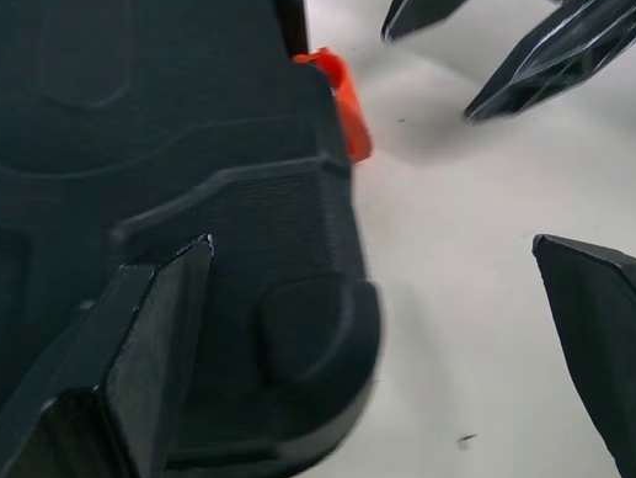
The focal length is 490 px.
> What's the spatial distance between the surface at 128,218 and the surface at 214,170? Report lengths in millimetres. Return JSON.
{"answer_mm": 22}
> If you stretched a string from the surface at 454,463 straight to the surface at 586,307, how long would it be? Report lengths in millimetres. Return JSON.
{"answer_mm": 76}
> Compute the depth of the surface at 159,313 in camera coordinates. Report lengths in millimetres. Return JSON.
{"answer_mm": 76}
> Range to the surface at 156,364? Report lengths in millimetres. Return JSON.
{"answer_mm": 74}
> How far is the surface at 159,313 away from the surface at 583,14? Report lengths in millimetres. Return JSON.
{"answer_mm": 141}
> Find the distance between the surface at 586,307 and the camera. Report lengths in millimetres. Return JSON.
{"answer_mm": 84}
